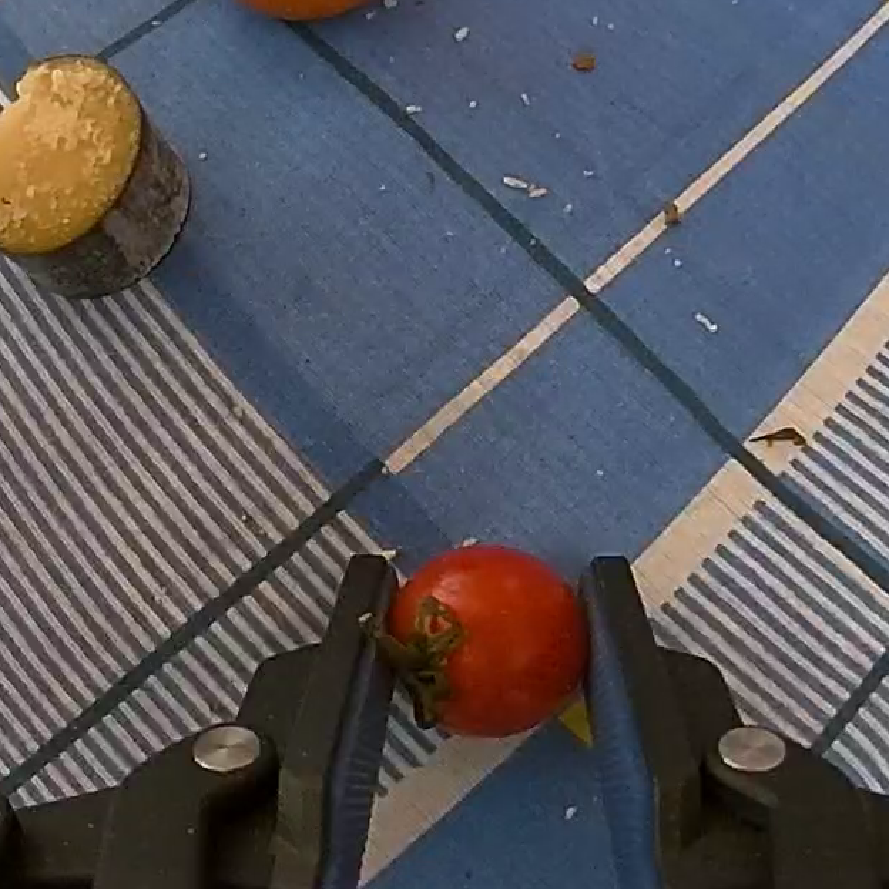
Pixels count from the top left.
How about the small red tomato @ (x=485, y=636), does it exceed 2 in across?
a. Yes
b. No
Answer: b
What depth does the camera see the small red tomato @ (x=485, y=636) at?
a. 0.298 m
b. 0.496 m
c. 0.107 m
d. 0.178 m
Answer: c
